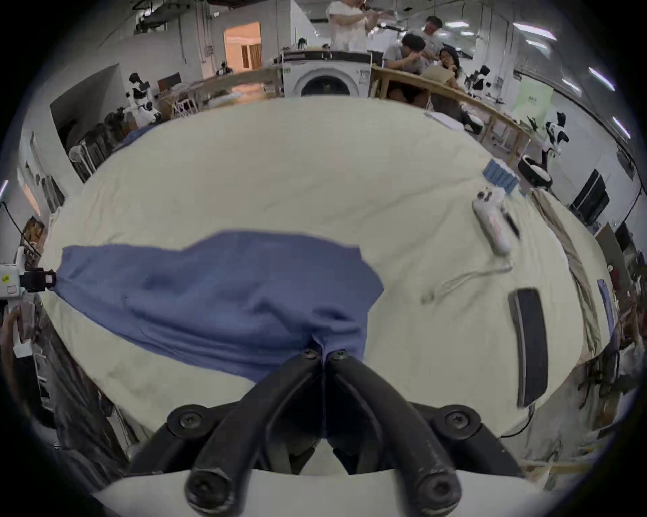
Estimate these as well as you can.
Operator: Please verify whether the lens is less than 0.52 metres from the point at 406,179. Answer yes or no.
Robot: yes
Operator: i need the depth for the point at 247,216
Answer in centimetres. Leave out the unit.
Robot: 22.8
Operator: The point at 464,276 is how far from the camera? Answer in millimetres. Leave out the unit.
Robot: 188
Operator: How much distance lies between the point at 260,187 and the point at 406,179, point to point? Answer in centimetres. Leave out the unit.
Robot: 23.3
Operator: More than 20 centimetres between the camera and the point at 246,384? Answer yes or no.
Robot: no
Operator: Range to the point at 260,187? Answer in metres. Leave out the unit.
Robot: 0.259
